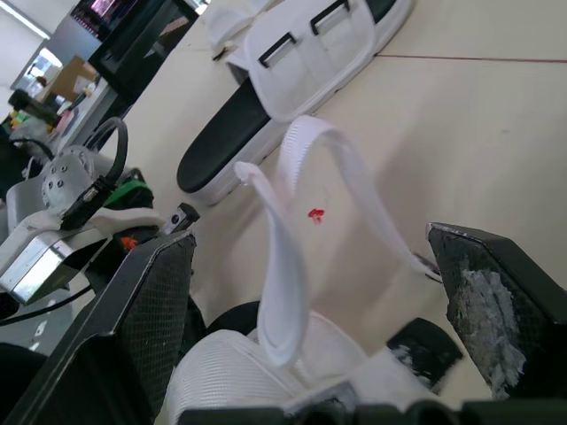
(1) Need depth of pixel (252, 113) from the camera. Report lengths in cm.
Solution: Roughly 29.4 cm from the viewpoint.
(2) Need depth of pixel (428, 159) from the camera. Report lengths in cm.
Solution: Roughly 19.3 cm from the viewpoint.
(3) Need depth of pixel (257, 396) from the camera. Report lengths in cm.
Solution: Roughly 12.3 cm from the viewpoint.
(4) Need depth of pixel (128, 262) from the camera. Report lengths in cm.
Solution: Roughly 7.4 cm from the viewpoint.
(5) Need depth of pixel (345, 336) from the camera. Report lengths in cm.
Solution: Roughly 16.3 cm from the viewpoint.
(6) Need depth of pixel (161, 296) from the camera. Report lengths in cm.
Solution: Roughly 7.5 cm from the viewpoint.
(7) Camera distance of pixel (408, 172)? Report lengths in cm.
Solution: Somewhere near 19.7 cm.
